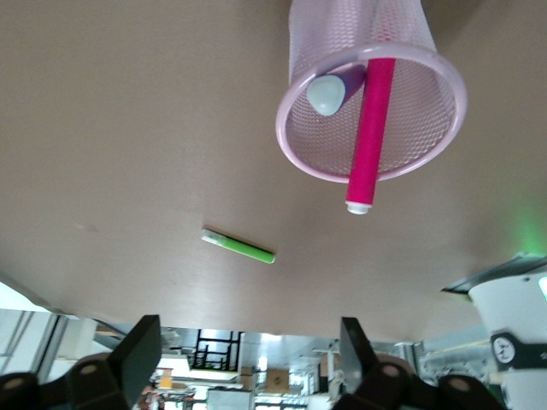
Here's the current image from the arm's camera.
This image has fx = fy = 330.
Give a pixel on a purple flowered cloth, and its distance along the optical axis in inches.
No purple flowered cloth in view, so I can't say.
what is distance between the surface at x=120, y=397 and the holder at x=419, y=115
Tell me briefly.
About 7.1 in.
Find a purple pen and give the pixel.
x=338, y=89
